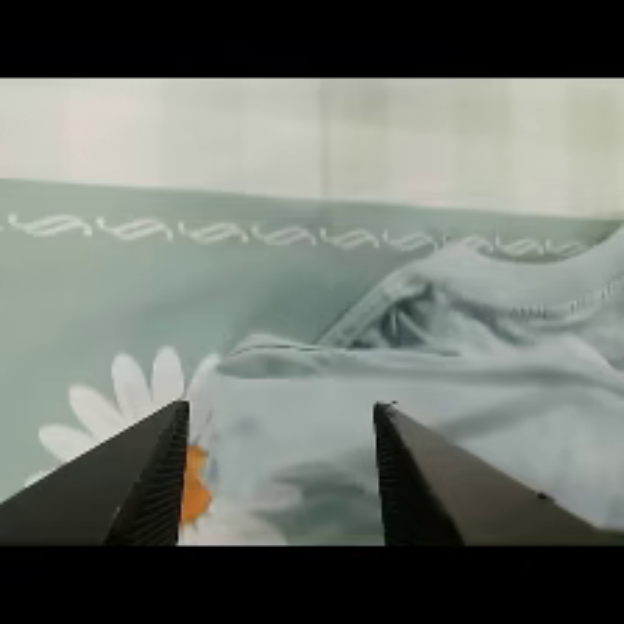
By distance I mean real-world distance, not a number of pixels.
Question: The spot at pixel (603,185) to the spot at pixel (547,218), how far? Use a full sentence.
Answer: The real-world distance between the spot at pixel (603,185) and the spot at pixel (547,218) is approximately 0.050 m.

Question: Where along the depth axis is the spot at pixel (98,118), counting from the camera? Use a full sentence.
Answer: The z-distance from the camera to the spot at pixel (98,118) is 0.287 m.

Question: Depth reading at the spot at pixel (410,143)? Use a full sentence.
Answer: The range from the camera to the spot at pixel (410,143) is 0.347 m.

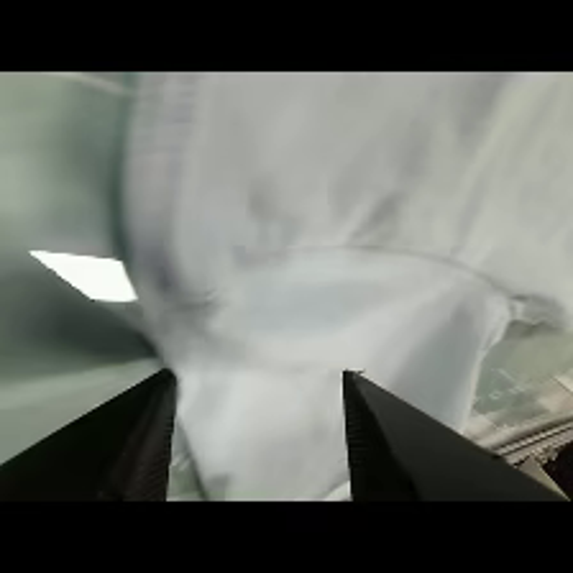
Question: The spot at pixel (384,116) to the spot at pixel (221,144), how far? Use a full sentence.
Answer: The real-world distance between the spot at pixel (384,116) and the spot at pixel (221,144) is approximately 0.051 m.

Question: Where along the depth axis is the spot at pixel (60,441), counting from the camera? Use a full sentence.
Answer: The z-distance from the camera to the spot at pixel (60,441) is 0.081 m.

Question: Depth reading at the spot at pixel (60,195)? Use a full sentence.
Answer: The range from the camera to the spot at pixel (60,195) is 0.131 m.

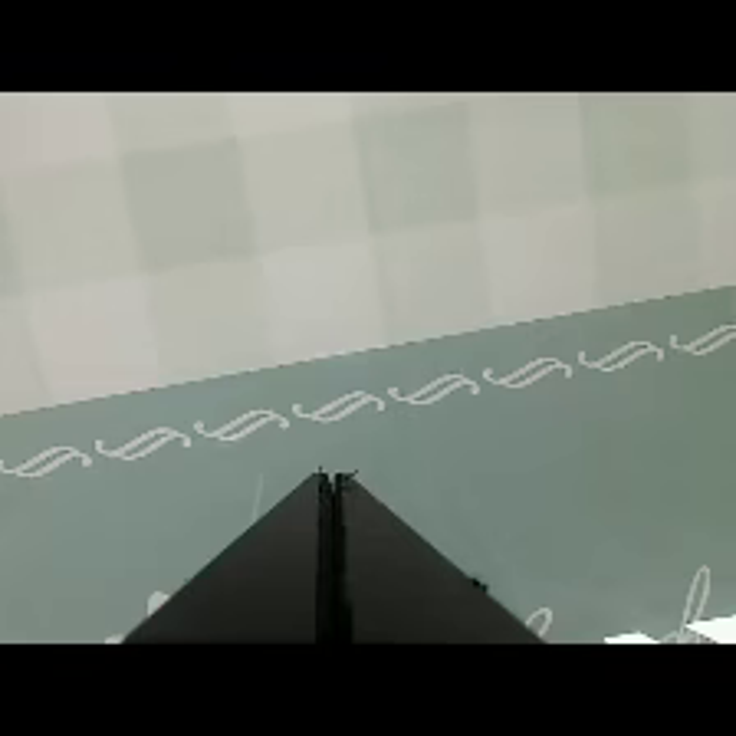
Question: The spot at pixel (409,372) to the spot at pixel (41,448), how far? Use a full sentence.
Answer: The real-world distance between the spot at pixel (409,372) and the spot at pixel (41,448) is approximately 0.132 m.

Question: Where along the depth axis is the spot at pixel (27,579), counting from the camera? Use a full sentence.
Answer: The z-distance from the camera to the spot at pixel (27,579) is 0.282 m.

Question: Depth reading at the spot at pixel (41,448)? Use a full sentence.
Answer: The range from the camera to the spot at pixel (41,448) is 0.275 m.

